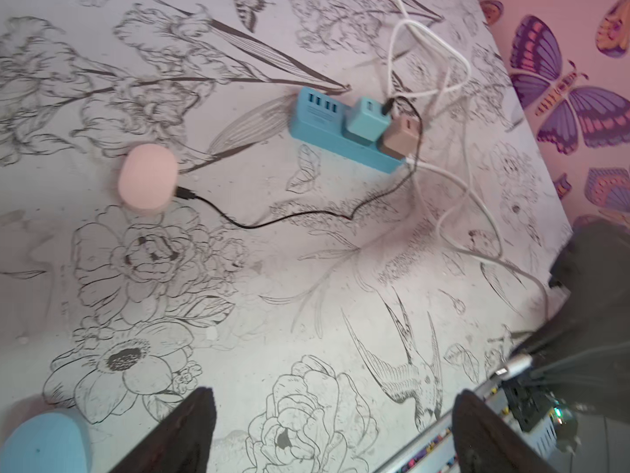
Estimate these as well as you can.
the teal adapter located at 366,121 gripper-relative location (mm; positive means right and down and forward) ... +35, -47, +291
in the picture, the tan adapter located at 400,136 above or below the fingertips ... above
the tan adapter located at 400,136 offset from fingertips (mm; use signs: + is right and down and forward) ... +77, -29, +304
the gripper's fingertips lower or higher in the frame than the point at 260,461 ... higher
